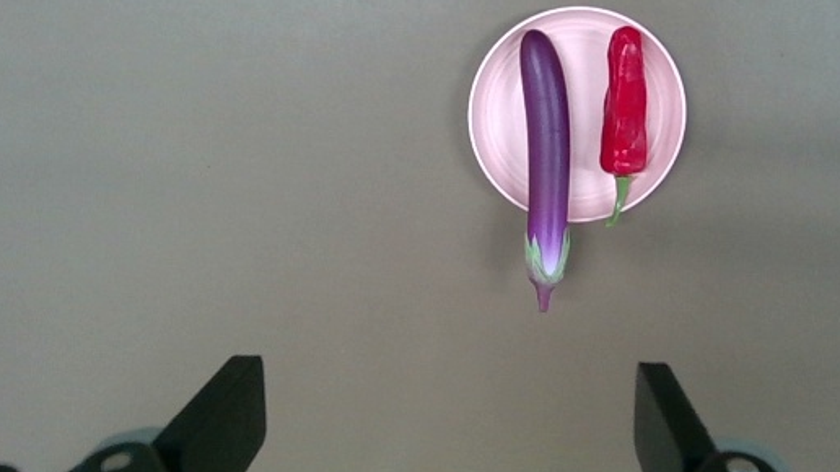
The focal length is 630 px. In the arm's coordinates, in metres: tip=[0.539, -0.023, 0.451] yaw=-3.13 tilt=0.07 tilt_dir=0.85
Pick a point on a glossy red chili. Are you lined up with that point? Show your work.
Glossy red chili: at (624, 132)
Where the gripper would land: (502, 159)
Offset right in the image ≈ 0.108 m
Offset up in the image ≈ 0.027 m
Image right, in the arm's axes = (cos(yaw), sin(yaw)) = (cos(-3.13), sin(-3.13)) = (-1.000, -0.012)
Image up, in the arm's axes = (-sin(yaw), cos(yaw)) = (0.012, -1.000)
Move = offset right × image right + offset up × image up = 0.108 × (-1.000, -0.012) + 0.027 × (0.012, -1.000) = (-0.108, -0.028) m
New position = tip + move = (0.539, -0.023) + (-0.108, -0.028) = (0.431, -0.051) m
Distance to move = √((-0.108)² + (-0.028)²) = 0.112 m
Lined up (within 0.02 m)? 0.112 ≥ 0.02, so no
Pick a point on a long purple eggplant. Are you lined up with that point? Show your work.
Long purple eggplant: at (544, 88)
Where the gripper would land: (502, 159)
Offset right in the image ≈ 0.040 m
Offset up in the image ≈ 0.067 m
Image right, in the arm's axes = (cos(yaw), sin(yaw)) = (cos(-3.13), sin(-3.13)) = (-1.000, -0.012)
Image up, in the arm's axes = (-sin(yaw), cos(yaw)) = (0.012, -1.000)
Move = offset right × image right + offset up × image up = 0.040 × (-1.000, -0.012) + 0.067 × (0.012, -1.000) = (-0.039, -0.067) m
New position = tip + move = (0.539, -0.023) + (-0.039, -0.067) = (0.500, -0.090) m
Distance to move = √((-0.039)² + (-0.067)²) = 0.078 m
Lined up (within 0.02 m)? 0.078 ≥ 0.02, so no
